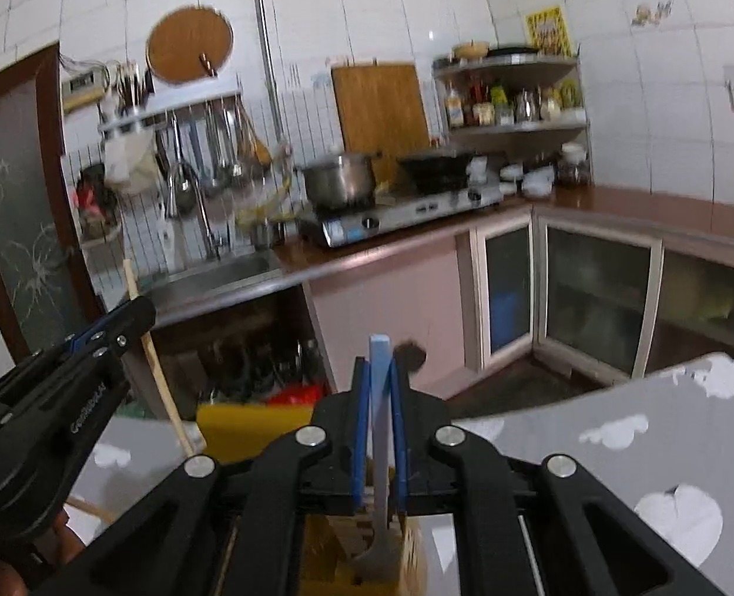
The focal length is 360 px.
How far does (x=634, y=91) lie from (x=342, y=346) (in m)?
1.633

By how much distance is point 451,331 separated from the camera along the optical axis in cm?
135.3

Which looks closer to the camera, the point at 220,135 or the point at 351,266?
the point at 351,266

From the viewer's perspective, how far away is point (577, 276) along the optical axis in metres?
1.201

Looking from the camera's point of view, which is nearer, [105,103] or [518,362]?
[105,103]

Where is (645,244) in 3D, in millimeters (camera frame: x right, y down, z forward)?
(852, -147, 860)

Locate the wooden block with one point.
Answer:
(371,579)

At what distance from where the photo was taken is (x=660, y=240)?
804 millimetres

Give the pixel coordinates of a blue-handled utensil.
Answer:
(379, 356)

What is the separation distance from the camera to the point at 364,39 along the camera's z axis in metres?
1.363

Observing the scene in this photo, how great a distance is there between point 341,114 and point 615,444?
152.3cm

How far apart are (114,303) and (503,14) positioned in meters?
2.488

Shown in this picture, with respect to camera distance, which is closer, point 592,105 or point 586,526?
point 586,526

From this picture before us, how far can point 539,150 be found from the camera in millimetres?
1647

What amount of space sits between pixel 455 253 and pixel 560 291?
1.596 feet

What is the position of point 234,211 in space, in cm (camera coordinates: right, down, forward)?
(-52.8, -33.7, 133.7)

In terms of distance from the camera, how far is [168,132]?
3.695 feet

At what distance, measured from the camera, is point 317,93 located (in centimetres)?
136.7

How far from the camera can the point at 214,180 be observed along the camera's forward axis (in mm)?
1224
